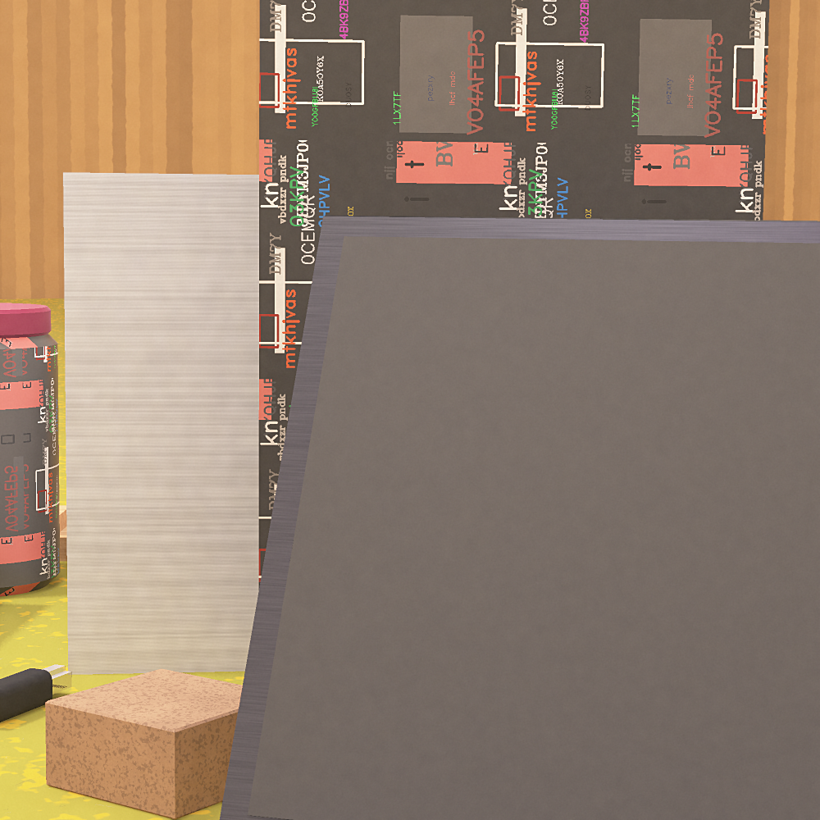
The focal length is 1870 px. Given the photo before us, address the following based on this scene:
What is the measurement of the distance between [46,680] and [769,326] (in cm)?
34.5

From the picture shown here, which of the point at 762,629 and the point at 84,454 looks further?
the point at 84,454

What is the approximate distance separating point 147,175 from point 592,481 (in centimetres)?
30.1

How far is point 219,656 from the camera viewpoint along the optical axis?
0.832 m

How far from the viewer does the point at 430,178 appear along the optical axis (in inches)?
29.08

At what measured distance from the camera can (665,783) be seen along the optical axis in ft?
1.799

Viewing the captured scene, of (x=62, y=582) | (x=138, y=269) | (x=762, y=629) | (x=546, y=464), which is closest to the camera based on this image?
(x=762, y=629)

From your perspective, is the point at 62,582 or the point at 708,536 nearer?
the point at 708,536

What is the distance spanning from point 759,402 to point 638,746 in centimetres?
11.6

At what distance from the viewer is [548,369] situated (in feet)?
1.999

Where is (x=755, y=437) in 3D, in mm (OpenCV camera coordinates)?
(108, 9, 584)

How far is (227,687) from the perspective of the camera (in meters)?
0.683

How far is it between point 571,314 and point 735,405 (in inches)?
2.50

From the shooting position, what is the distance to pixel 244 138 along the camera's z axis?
428.6 cm

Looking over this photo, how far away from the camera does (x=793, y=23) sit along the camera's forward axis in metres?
5.070

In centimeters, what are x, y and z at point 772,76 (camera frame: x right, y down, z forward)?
(97.9, -90.1, 505.0)

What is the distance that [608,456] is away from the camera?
59.3 centimetres
